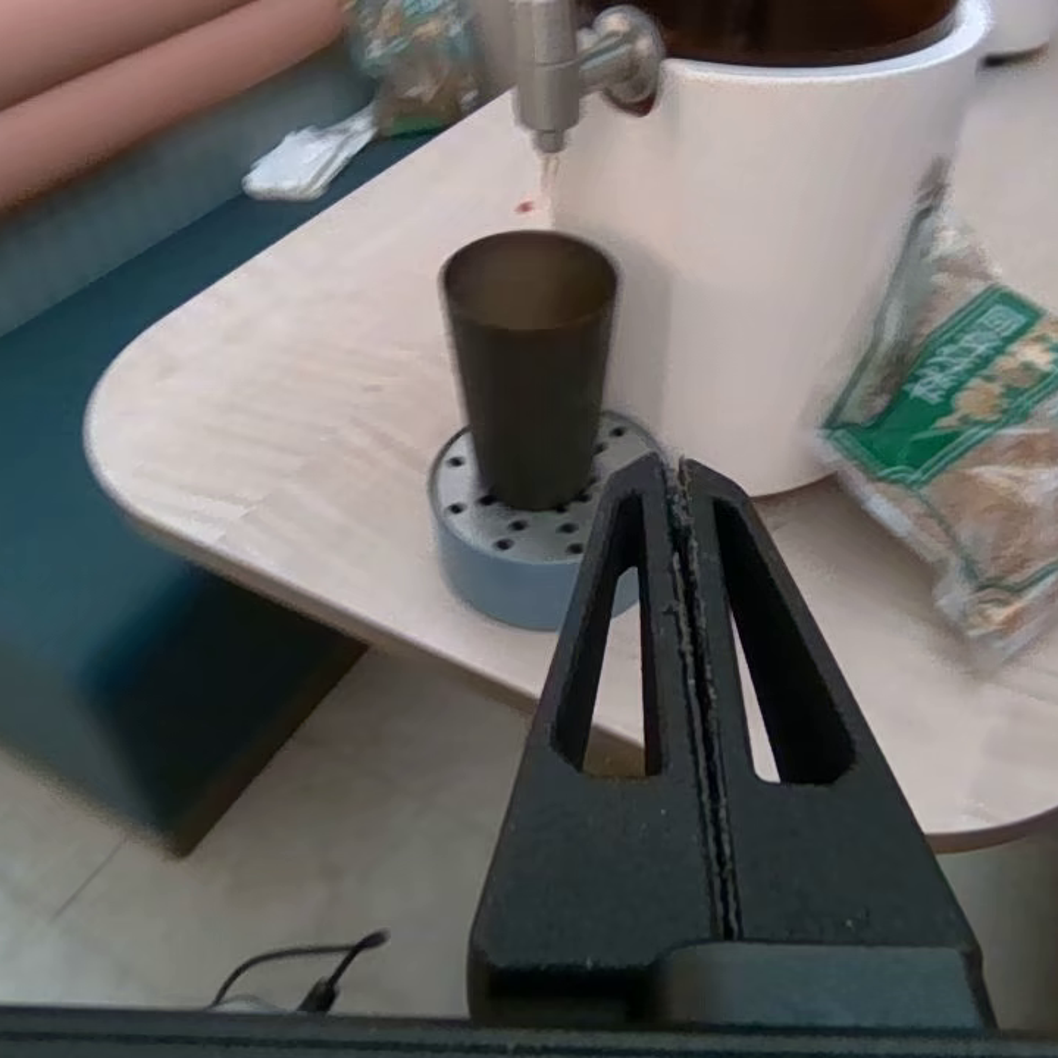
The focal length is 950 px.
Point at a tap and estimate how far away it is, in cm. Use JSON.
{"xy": [569, 68], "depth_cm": 35.0}
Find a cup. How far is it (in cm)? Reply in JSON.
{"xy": [529, 281], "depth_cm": 42.3}
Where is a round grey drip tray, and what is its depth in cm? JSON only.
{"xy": [510, 553], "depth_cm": 44.2}
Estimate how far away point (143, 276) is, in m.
1.246
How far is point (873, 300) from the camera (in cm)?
44.3
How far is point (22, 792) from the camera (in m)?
1.228
